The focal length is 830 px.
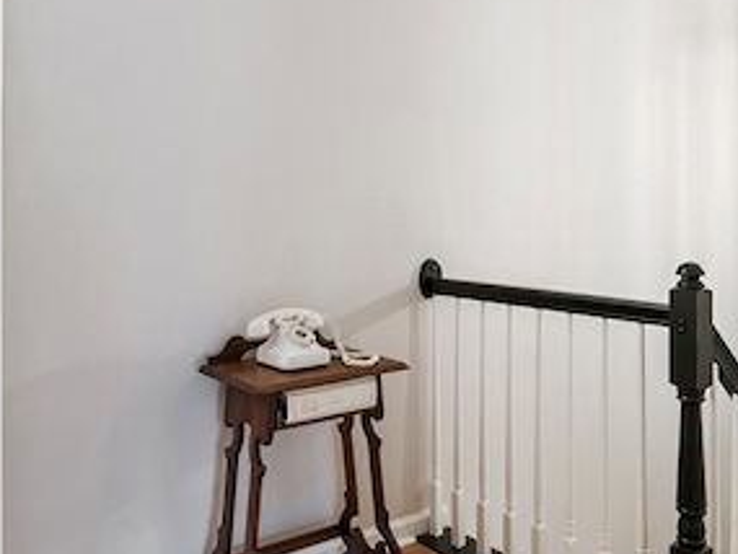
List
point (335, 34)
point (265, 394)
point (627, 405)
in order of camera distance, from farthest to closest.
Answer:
point (627, 405)
point (335, 34)
point (265, 394)

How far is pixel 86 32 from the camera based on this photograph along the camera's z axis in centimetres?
211

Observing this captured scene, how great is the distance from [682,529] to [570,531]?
1.38 feet

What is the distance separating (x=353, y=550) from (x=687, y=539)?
925mm

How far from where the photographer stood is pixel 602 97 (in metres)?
3.52

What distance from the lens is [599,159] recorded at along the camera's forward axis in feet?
11.6

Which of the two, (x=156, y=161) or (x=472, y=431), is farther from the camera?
(x=472, y=431)

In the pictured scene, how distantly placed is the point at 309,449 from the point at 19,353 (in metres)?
0.97

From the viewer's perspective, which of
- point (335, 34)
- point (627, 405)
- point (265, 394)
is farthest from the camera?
point (627, 405)

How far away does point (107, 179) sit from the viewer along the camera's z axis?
7.11ft

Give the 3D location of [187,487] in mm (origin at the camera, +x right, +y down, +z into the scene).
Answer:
(-512, 589, 2369)

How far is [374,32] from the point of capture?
2.72 metres

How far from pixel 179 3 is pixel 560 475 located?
7.29 feet

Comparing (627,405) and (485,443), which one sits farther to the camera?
(627,405)

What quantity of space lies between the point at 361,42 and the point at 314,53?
0.19 m

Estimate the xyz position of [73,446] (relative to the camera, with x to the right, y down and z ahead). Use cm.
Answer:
(-77, 44, 217)

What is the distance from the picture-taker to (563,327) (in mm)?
3375

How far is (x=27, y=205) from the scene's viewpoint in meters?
2.05

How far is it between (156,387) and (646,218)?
7.97 feet

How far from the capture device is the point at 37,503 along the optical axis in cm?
212

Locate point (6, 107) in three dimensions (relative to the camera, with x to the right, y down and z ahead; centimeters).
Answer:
(-89, -42, 200)

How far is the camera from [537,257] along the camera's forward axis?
3.31 m

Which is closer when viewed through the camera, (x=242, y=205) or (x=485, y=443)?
(x=242, y=205)
